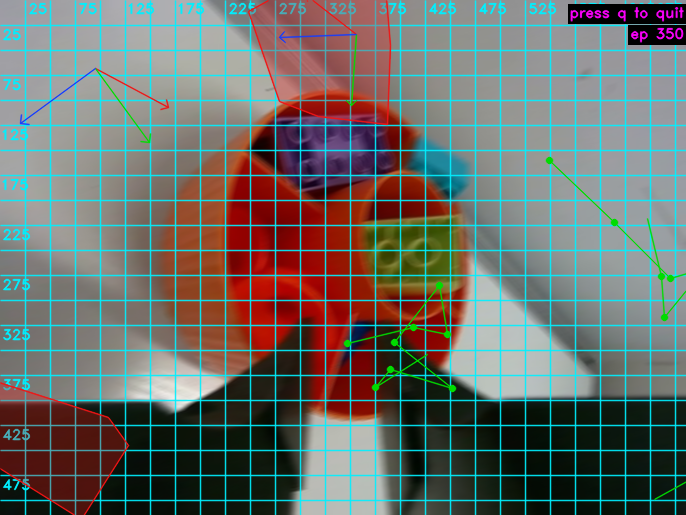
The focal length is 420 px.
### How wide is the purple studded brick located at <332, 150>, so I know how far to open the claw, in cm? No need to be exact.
Approx. 3 centimetres

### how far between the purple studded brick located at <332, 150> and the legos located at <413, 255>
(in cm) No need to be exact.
Approx. 6 centimetres

